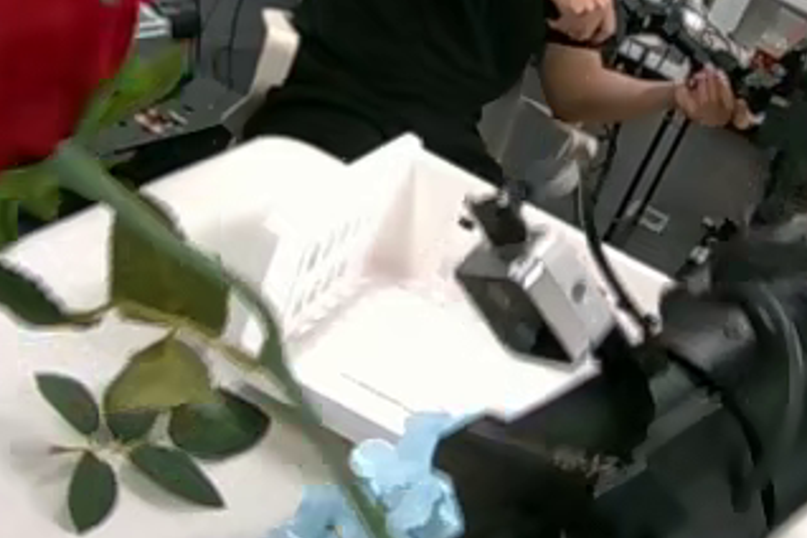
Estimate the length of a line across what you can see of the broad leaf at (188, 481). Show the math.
True size ~ 5.8 cm
Edge pixels: (138, 447), (222, 504)
Size in the image = sqrt((222 - 138)**2 + (504 - 447)**2) = 102 px
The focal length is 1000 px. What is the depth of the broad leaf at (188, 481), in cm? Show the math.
Distance = focal length * true size / size in the image = 1000 * 5.8 / 102 = 56.9 cm
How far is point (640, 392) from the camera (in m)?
0.348
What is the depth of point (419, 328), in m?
0.808
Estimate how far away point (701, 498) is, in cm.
31.6
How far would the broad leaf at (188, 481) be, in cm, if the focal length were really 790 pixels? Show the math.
Distance = focal length * true size / size in the image = 790 * 5.8 / 102 = 44.9 cm
